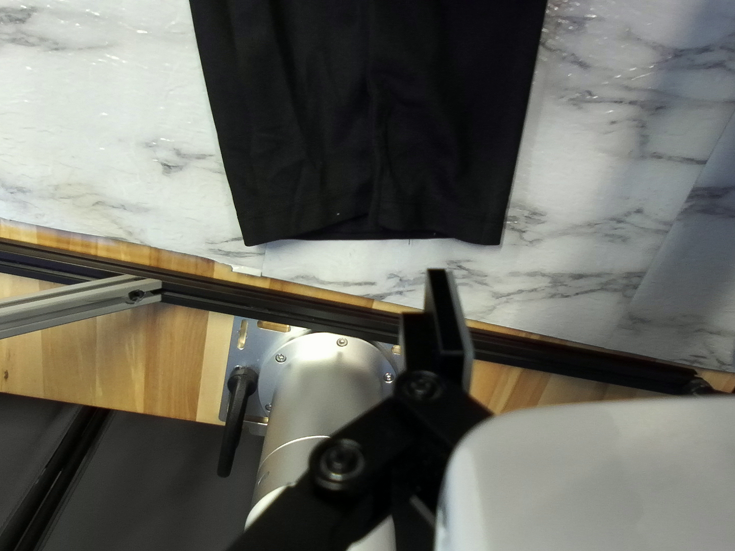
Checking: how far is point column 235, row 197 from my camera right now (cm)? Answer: I'd say 39.2 cm.
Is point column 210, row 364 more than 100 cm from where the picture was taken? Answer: Nope.
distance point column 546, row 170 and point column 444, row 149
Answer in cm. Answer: Around 8.1 cm.
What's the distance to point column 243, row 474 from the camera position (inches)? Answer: Looks like 34.8 in.
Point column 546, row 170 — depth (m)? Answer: Roughly 0.400 m from the viewpoint.
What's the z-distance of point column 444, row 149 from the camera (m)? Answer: It's 0.384 m away.
